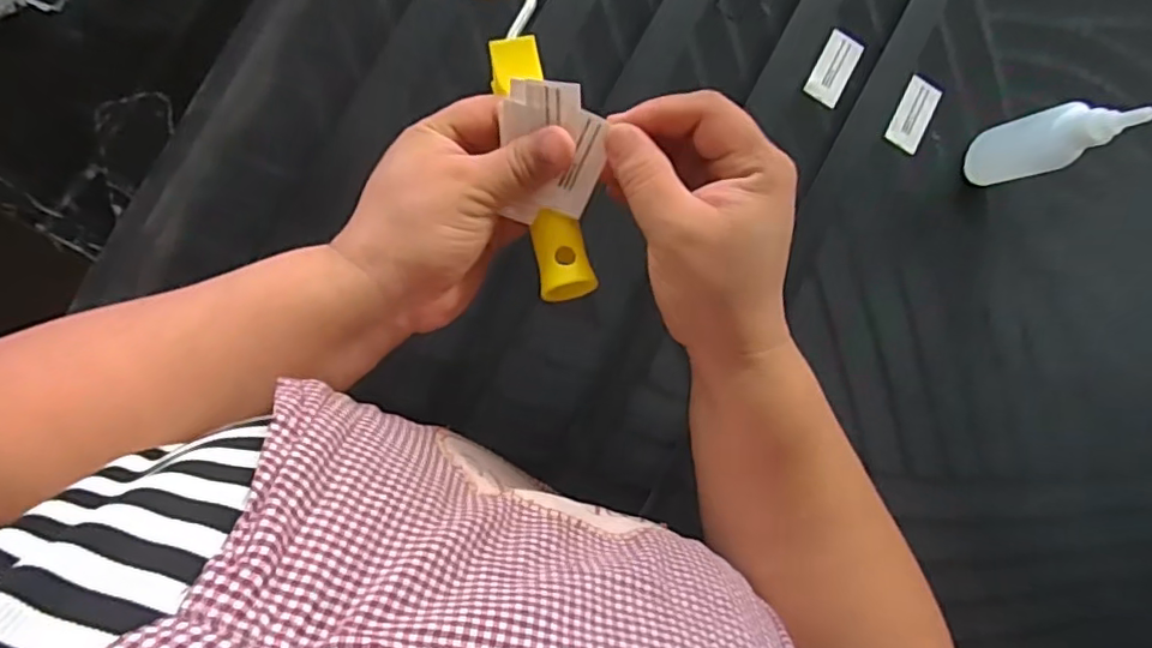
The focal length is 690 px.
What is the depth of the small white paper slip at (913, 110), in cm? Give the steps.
Endpoints: (928, 82), (897, 147)
Real span ≈ 5.2 cm
Span in the image = √((928 − 897)² + (147 − 82)²) = 72 px
Depth = focal length × real span / span in the image = 690 × 5.2 / 72 = 49.8 cm
